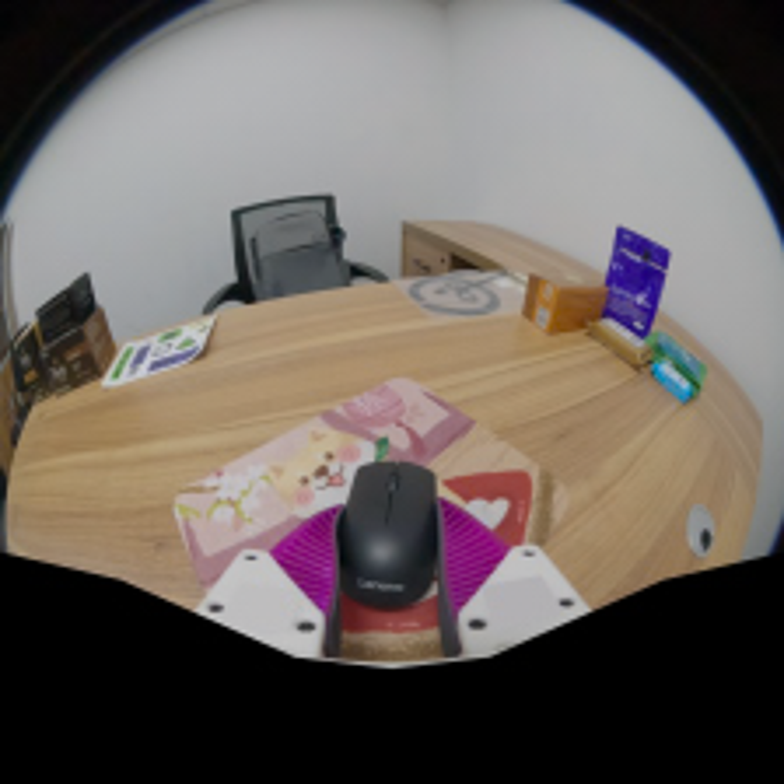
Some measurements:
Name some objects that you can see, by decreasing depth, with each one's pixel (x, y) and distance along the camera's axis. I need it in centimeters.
- wooden cabinet: [421, 257], 110.0 cm
- black office chair: [281, 246], 92.1 cm
- black and brown box: [554, 306], 38.6 cm
- white printed paper: [180, 344], 37.0 cm

